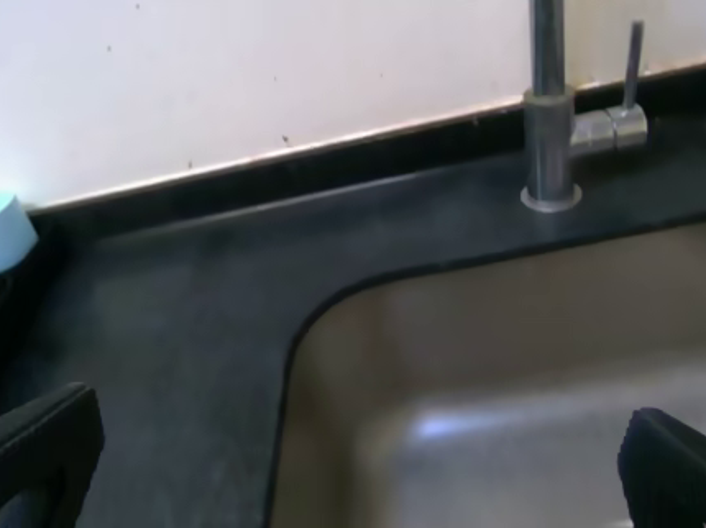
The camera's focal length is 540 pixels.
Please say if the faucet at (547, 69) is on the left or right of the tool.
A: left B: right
B
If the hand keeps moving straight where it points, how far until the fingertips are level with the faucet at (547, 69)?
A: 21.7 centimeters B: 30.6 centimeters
B
